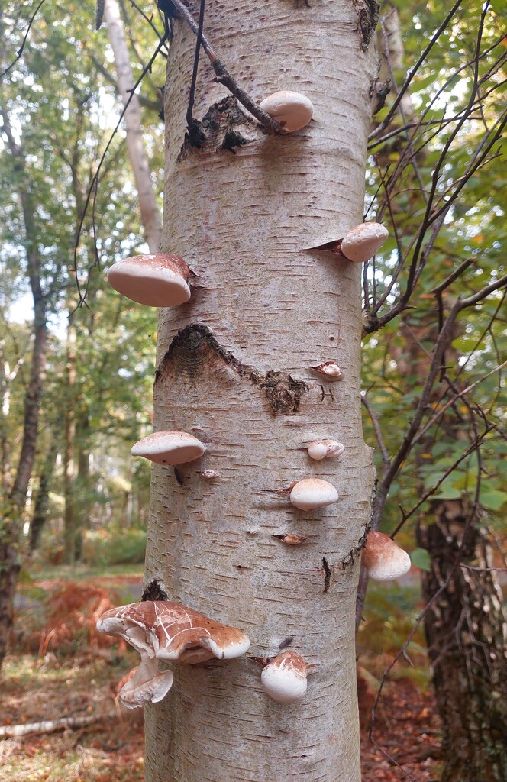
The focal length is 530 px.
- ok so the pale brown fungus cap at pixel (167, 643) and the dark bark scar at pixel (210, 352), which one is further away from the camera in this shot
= dark bark scar
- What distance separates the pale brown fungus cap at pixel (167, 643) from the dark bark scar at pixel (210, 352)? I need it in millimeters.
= 291
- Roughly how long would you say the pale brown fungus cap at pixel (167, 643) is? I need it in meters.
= 0.136
